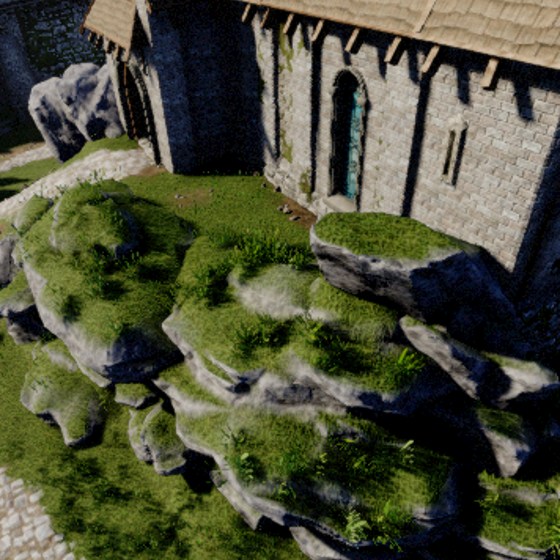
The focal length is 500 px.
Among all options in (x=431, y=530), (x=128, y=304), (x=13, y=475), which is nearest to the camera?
(x=431, y=530)

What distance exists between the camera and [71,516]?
12824 mm

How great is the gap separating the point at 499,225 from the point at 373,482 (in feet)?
19.5

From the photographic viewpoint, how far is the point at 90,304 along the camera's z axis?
42.1 ft

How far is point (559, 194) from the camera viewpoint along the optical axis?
10.9 metres

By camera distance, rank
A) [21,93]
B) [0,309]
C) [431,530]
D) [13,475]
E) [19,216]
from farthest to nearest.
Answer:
1. [21,93]
2. [19,216]
3. [0,309]
4. [13,475]
5. [431,530]

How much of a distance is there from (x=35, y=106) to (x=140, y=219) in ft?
43.2

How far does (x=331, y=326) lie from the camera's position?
436 inches

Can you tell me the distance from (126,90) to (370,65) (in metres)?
12.3

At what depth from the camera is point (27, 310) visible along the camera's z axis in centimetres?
1607

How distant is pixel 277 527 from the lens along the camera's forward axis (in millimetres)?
12475

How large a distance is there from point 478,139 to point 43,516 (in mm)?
14023

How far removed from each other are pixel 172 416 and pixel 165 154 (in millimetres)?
10571

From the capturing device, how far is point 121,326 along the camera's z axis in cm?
1195

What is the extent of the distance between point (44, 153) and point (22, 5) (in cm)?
1403

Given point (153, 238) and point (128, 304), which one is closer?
point (128, 304)

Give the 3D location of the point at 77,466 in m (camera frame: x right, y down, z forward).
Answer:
(-5.91, 5.44, 13.95)

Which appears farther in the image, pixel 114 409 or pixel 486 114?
pixel 114 409

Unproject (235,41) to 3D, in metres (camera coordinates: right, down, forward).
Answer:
(-1.67, -8.44, 17.68)

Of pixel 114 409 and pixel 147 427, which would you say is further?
pixel 114 409

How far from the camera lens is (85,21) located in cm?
1963

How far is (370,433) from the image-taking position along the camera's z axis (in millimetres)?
10856

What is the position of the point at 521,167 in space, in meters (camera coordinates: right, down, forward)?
(4.53, -2.18, 10.64)
